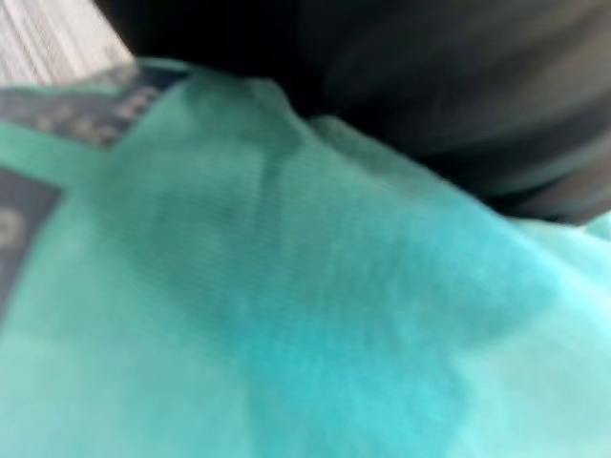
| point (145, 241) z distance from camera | 8.5cm |
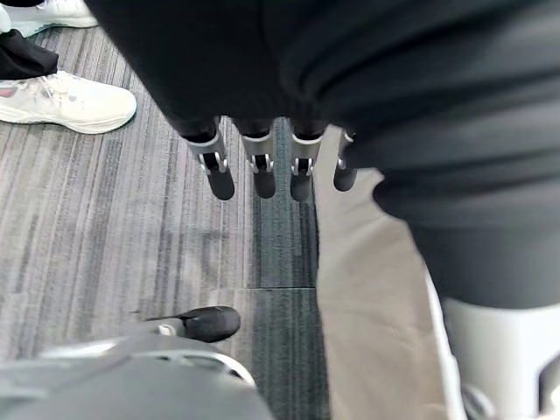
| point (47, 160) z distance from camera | 53.1cm |
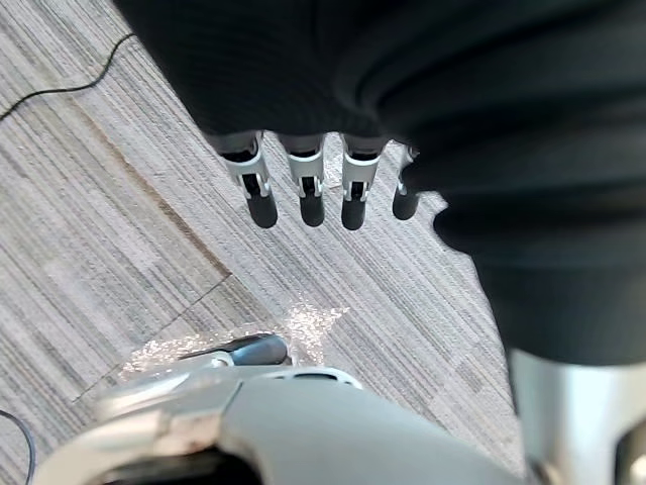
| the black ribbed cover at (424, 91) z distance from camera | 5.6cm |
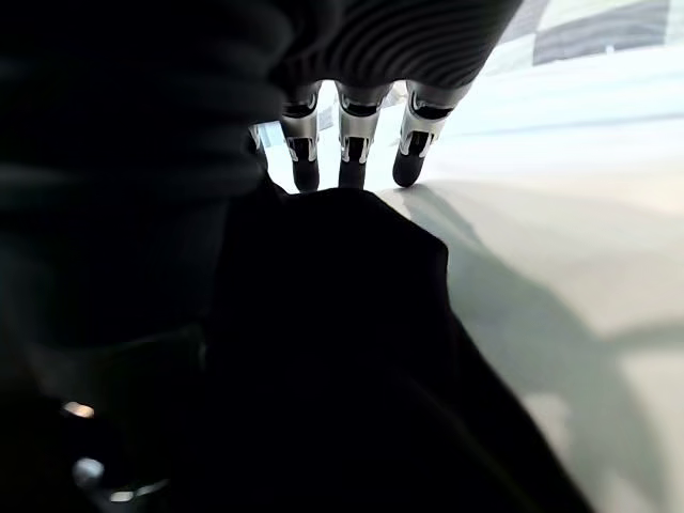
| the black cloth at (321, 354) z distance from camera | 7.1cm |
